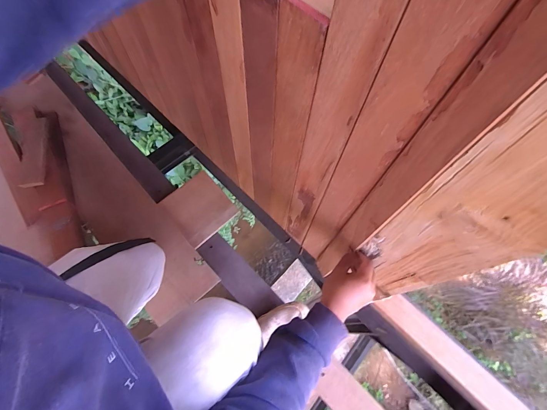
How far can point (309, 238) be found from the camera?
0.753m

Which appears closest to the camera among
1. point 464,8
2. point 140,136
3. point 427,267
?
point 464,8

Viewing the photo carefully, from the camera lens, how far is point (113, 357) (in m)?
0.262

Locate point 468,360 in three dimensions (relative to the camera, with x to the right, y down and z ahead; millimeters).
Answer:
(490, 390, 723)

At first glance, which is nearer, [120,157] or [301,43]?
[301,43]

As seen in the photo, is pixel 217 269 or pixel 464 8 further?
pixel 217 269

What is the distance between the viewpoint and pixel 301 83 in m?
0.367

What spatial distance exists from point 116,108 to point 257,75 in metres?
2.169

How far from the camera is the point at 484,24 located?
19.4 cm

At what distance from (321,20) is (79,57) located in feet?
7.158

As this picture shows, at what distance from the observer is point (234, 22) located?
0.386 metres

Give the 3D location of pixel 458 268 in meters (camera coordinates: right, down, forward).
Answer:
(0.234, 0.080, 0.363)

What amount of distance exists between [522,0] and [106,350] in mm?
400

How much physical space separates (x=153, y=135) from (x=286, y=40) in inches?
76.16

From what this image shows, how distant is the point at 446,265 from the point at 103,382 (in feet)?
1.312

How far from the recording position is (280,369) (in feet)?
1.368

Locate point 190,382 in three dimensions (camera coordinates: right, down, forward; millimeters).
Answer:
(-103, 220, 357)

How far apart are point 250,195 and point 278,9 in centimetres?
60.8

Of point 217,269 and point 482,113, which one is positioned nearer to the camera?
point 482,113

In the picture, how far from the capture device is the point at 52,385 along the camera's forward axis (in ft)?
0.638

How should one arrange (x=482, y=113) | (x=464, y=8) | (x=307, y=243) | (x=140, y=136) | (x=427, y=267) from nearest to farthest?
(x=464, y=8) → (x=482, y=113) → (x=427, y=267) → (x=307, y=243) → (x=140, y=136)

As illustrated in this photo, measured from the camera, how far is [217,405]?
378 millimetres

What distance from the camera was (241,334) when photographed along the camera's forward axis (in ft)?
1.285
